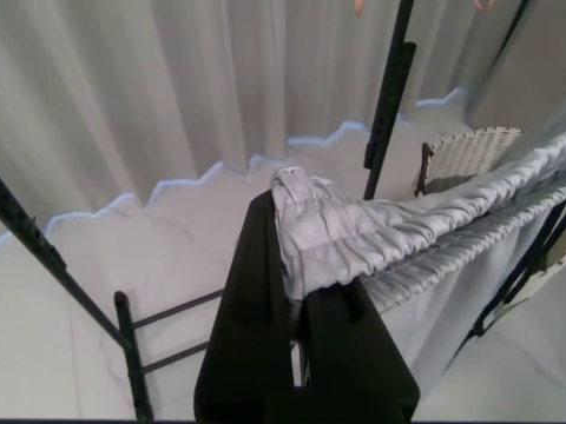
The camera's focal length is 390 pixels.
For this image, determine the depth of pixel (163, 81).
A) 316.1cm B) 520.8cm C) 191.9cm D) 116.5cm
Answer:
D
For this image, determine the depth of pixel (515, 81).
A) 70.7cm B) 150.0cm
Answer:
B
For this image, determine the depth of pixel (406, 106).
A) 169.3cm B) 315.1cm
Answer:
A
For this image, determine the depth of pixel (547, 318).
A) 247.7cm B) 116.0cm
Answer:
B
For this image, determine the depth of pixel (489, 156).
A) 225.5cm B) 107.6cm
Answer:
B
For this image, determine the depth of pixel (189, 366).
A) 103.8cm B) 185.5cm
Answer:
A
